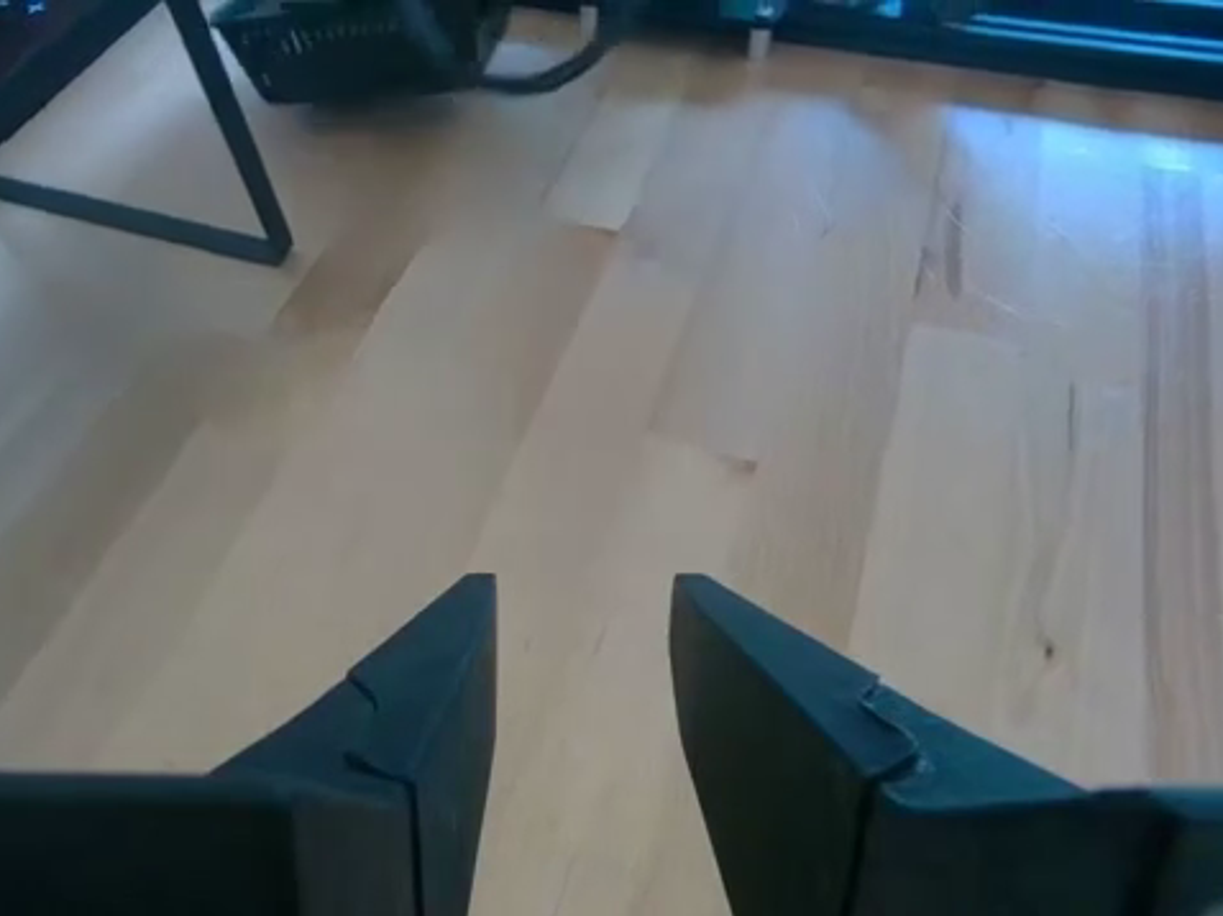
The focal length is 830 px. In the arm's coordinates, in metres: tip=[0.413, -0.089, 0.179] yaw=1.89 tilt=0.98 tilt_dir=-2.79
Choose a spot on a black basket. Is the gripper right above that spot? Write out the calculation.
Black basket: pixel (323, 49)
Where the gripper would land: (563, 876)
Error right in the image ~ -0.114 m
Error up in the image ~ 0.395 m
Image right, in the arm's axes = (cos(yaw), sin(yaw)) = (cos(1.89), sin(1.89)) = (-0.314, 0.949)
Image up, in the arm's axes = (-sin(yaw), cos(yaw)) = (-0.949, -0.314)
Move = error right * image right + error up * image up = -0.114 * (-0.314, 0.949) + 0.395 * (-0.949, -0.314) = (-0.339, -0.232) m
Goal = tip + move = (0.413, -0.089) + (-0.339, -0.232) = (0.074, -0.321) m
Length of the move = sqrt((-0.339)**2 + (-0.232)**2) = 0.411 m
Lined up (within 0.02 m)? 0.411 >= 0.02, so no
